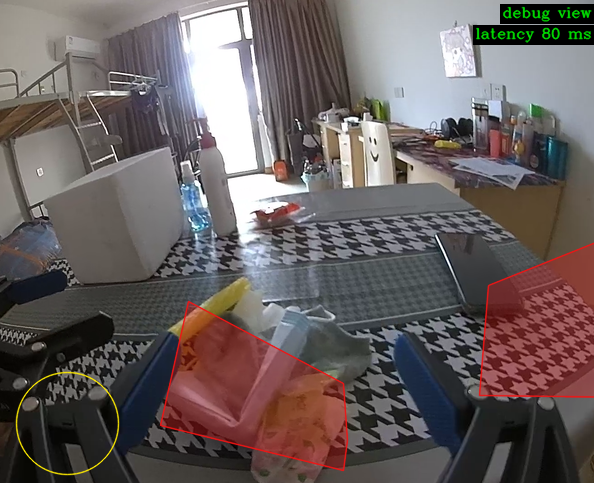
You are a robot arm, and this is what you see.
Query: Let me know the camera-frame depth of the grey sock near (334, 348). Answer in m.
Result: It's roughly 0.207 meters from the lens.
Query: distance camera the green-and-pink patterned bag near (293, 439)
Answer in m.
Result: I'd say 0.130 meters.
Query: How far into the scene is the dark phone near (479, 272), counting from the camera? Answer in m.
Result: The depth is 0.265 meters.
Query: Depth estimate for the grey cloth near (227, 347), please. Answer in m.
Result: The depth is 0.212 meters.
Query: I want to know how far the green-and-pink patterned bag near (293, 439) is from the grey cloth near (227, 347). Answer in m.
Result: Around 0.103 meters.
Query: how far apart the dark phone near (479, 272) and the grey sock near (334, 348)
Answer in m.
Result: About 0.194 meters, straight-line.
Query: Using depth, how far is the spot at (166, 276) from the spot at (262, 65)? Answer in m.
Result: About 3.690 meters apart.
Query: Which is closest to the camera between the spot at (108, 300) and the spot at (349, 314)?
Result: It's the spot at (349, 314).
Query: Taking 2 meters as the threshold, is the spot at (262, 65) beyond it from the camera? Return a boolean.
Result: true
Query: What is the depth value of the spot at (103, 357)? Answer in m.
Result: Roughly 0.224 meters.
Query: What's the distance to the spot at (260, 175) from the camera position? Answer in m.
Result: About 3.890 meters.
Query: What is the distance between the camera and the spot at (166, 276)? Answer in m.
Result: Roughly 0.360 meters from the viewpoint.
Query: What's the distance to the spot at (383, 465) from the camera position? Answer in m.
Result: That's 0.126 meters.
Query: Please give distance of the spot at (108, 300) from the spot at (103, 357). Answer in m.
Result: Somewhere around 0.118 meters.
